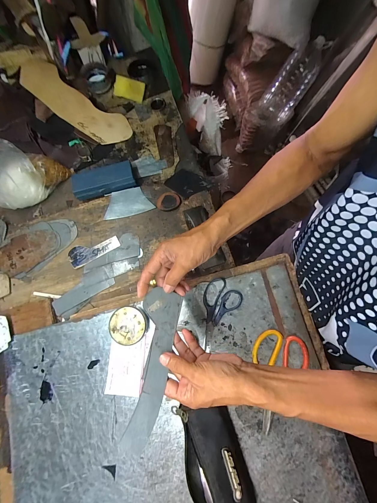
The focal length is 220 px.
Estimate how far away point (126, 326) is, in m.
0.45
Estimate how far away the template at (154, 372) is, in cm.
31.3
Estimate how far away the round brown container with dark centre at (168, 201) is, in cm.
54.4
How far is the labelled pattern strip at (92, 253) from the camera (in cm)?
53.6
